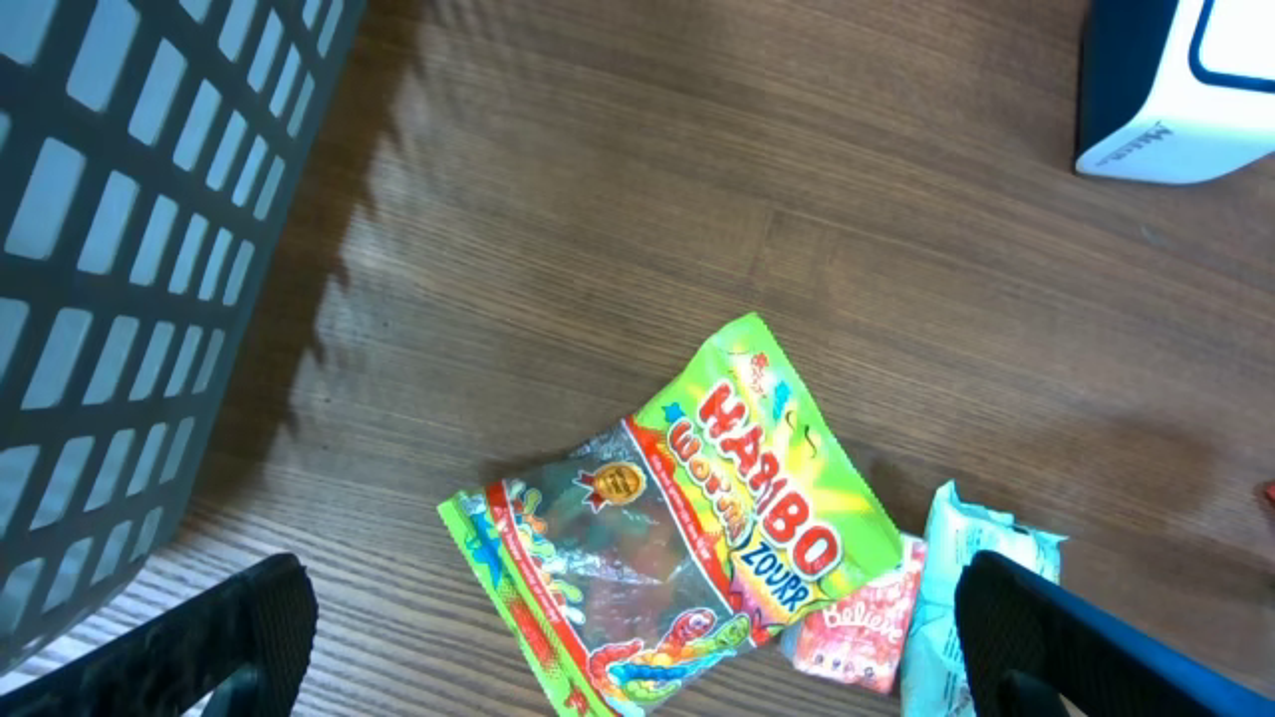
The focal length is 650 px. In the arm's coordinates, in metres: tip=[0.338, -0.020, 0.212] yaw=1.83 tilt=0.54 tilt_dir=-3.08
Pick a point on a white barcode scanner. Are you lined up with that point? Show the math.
White barcode scanner: at (1176, 128)
Spot straight below the gripper: (583, 464)
Error right in the image ≈ 0.283 m
Error up in the image ≈ 0.164 m
Image right, in the arm's axes = (cos(yaw), sin(yaw)) = (cos(1.83), sin(1.83)) = (-0.256, 0.967)
Image up, in the arm's axes = (-sin(yaw), cos(yaw)) = (-0.967, -0.256)
Move = error right × image right + error up × image up = 0.283 × (-0.256, 0.967) + 0.164 × (-0.967, -0.256) = (-0.231, 0.232) m
New position = tip + move = (0.338, -0.020) + (-0.231, 0.232) = (0.107, 0.212) m
Distance to move = √((-0.231)² + 0.232²) = 0.327 m
Lined up (within 0.02 m)? 0.327 ≥ 0.02, so no
